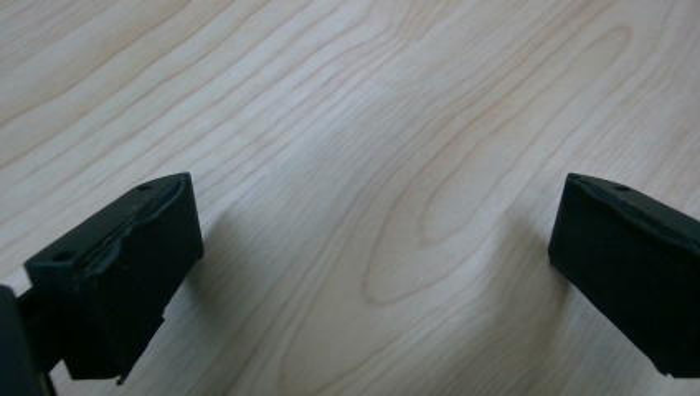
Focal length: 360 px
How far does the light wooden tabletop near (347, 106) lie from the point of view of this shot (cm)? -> 11.2 centimetres
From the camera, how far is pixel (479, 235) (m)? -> 0.099 metres
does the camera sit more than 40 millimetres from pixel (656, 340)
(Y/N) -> Y
